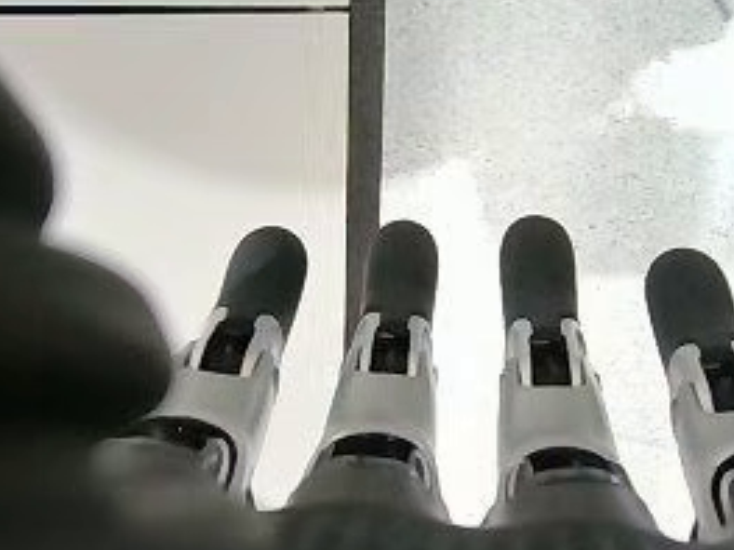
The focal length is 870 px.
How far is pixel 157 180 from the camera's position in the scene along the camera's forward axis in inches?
17.61

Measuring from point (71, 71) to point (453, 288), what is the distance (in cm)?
31.6

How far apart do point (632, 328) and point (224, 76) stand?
313 mm

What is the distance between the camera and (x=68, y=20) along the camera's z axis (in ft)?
1.258

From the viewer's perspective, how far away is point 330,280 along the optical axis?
613 millimetres

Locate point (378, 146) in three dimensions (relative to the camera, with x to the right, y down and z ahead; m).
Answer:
(0.009, -0.093, 0.620)

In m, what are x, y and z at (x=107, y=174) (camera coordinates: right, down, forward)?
(-0.120, -0.048, 0.417)

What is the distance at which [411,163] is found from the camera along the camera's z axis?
1.999ft

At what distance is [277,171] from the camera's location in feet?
1.759

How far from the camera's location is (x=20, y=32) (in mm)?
363

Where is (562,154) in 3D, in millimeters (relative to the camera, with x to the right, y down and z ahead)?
(132, -81, 574)

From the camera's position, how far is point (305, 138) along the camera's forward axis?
0.555m

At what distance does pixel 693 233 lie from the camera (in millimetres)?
555

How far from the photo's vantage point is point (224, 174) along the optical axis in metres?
0.493

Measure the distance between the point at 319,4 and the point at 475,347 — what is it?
10.19 inches
